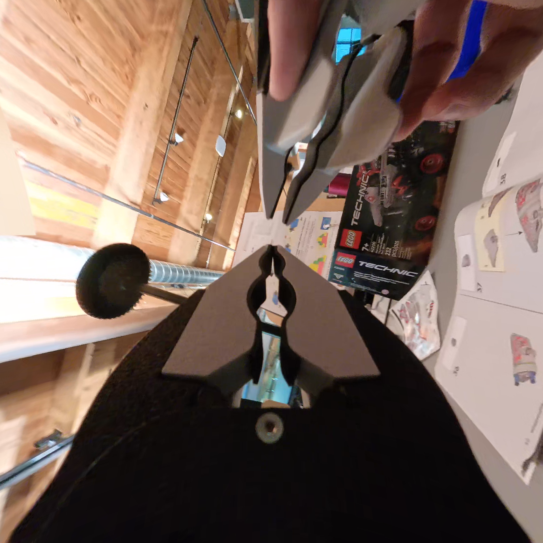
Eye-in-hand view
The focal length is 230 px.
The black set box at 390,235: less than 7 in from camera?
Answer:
Nope.
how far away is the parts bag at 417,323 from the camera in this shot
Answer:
~13.0 in.
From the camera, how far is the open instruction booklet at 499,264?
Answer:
~7.0 in.
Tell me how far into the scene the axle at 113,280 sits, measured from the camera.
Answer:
~44.5 in.
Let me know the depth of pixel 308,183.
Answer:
~5.5 in.
